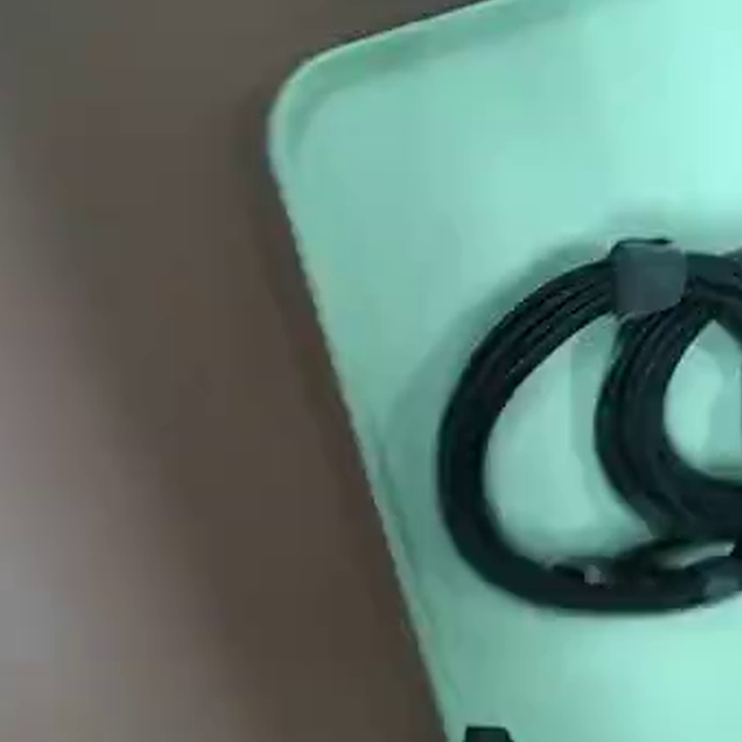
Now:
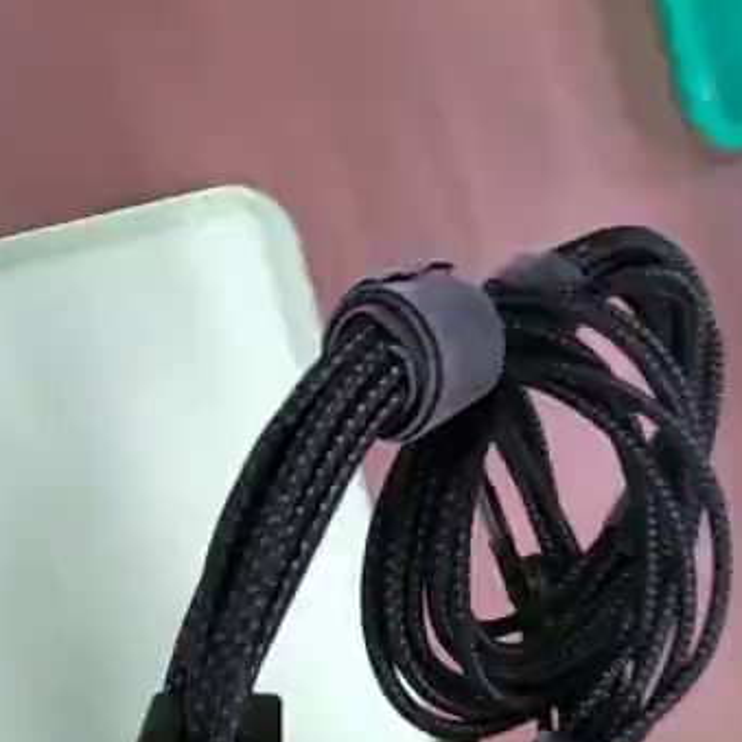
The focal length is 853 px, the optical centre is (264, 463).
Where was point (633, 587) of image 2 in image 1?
moved
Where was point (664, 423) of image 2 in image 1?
moved
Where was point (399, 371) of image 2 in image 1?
moved
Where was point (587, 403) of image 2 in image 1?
moved
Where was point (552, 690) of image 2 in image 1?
moved
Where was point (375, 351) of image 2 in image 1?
moved
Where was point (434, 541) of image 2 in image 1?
moved
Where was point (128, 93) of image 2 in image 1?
out of view
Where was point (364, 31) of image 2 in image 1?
out of view
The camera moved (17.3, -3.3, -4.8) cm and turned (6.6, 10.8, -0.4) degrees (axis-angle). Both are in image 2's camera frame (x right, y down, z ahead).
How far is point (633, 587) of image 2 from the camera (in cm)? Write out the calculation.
Same point in image 1: it moved, so can't triangulate
Depth by eye ~ 17.2 cm
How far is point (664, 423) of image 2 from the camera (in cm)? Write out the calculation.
Same point in image 1: it moved, so can't triangulate
Depth by eye ~ 16.2 cm
